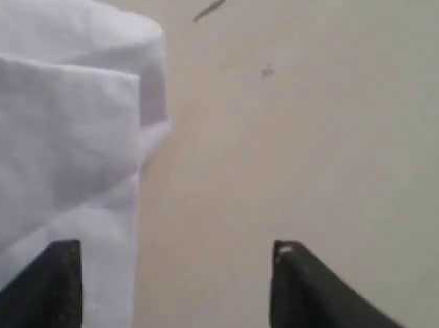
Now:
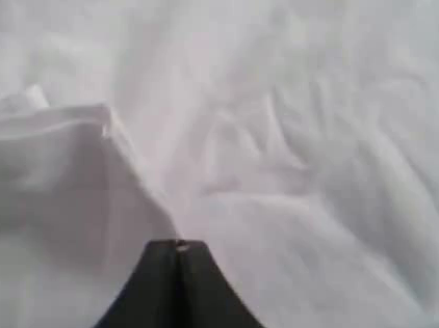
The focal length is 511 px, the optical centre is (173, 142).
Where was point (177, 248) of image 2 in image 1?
on the gripper
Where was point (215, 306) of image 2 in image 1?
on the gripper
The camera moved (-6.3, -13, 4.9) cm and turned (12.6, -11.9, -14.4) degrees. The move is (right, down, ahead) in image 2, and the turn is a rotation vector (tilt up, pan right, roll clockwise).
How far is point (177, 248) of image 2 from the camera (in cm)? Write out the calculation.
Match in image 1: it moves with the camera, so can't triangulate
Estimated depth ≈ 11.0 cm
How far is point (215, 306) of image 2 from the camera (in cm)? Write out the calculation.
Match in image 1: it moves with the camera, so can't triangulate
Estimated depth ≈ 8.6 cm
